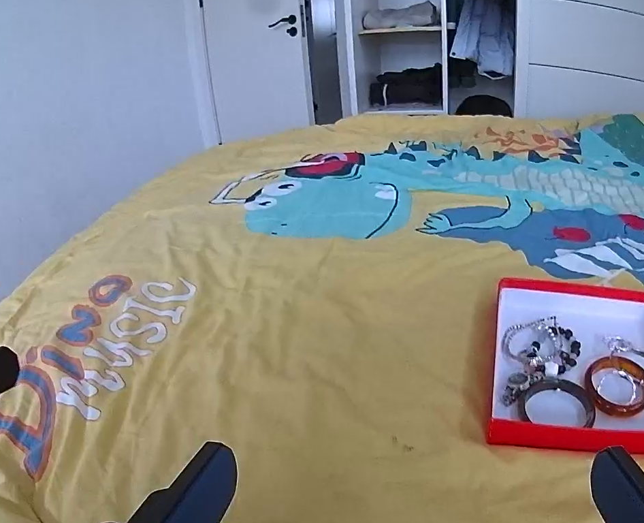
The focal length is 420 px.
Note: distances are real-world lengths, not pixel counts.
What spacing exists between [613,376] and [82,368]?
0.626 m

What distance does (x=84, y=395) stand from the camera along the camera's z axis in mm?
434

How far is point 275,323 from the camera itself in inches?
20.11

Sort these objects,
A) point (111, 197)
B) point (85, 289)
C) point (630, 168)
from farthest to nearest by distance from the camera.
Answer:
point (111, 197)
point (630, 168)
point (85, 289)

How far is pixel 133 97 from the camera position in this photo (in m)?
1.952

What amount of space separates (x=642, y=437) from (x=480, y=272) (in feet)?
1.003

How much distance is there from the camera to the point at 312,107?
2.021 metres

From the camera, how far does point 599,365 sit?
0.342 metres

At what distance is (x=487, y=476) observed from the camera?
0.280 metres

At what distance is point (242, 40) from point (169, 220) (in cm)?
165.4

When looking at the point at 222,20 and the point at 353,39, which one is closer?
the point at 353,39

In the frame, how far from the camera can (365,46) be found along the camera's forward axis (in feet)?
5.545

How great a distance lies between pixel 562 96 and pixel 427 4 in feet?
2.408

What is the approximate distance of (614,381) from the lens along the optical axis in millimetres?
323

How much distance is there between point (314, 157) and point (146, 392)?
0.789 meters

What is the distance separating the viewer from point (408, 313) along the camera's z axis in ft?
1.575

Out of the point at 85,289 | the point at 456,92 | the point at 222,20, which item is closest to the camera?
the point at 85,289

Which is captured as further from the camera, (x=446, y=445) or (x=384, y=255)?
(x=384, y=255)

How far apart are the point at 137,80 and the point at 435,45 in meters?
1.510

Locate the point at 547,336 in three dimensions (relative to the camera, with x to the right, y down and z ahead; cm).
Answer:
(24.1, 7.7, 40.0)

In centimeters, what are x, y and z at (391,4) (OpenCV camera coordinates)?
(27.5, -134.0, 186.2)

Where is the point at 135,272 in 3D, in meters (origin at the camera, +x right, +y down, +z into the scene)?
(-0.331, 0.008, 0.692)

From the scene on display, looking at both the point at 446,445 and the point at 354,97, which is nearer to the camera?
the point at 446,445
